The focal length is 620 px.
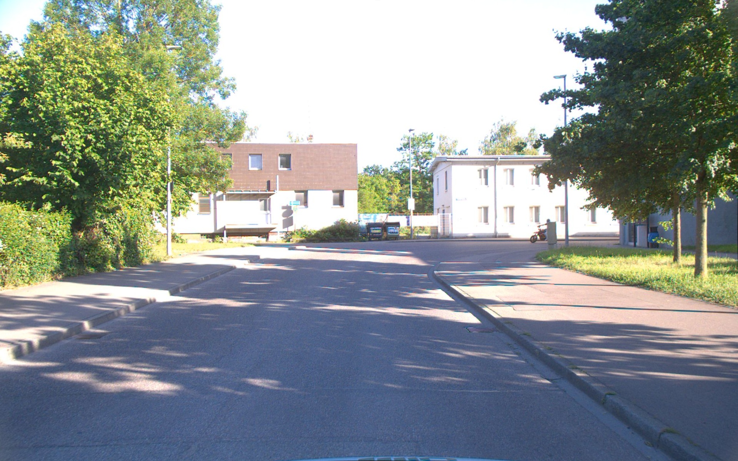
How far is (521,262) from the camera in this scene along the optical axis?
808 inches

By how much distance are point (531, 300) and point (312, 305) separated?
4.05m

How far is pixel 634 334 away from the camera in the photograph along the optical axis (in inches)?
313

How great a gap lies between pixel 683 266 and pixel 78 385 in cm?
1362

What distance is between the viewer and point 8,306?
37.3 feet

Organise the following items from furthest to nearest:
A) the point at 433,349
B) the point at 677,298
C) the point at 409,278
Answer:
the point at 409,278, the point at 677,298, the point at 433,349

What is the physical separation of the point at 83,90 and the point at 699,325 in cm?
1647

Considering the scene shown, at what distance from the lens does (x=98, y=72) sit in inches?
714

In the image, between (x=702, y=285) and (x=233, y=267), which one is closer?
(x=702, y=285)

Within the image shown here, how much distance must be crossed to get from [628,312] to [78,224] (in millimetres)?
16102

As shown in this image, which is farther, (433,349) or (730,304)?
(730,304)

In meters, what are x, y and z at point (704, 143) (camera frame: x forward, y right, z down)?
(11.59, 6.16, -1.48)

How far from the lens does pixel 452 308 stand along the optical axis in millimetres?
11326

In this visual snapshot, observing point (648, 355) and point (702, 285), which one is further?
point (702, 285)

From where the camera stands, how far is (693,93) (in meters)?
11.0

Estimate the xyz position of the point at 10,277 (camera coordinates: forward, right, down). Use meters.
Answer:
(14.71, -8.64, 1.14)

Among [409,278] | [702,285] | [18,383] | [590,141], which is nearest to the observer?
[18,383]

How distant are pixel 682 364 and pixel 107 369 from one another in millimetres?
6161

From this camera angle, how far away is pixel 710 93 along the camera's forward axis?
11.5 m

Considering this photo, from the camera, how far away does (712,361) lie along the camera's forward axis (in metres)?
6.38

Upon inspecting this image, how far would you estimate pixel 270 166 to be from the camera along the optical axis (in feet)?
163

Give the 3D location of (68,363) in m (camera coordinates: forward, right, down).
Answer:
(7.35, -3.63, 1.54)

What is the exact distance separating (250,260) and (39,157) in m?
8.38
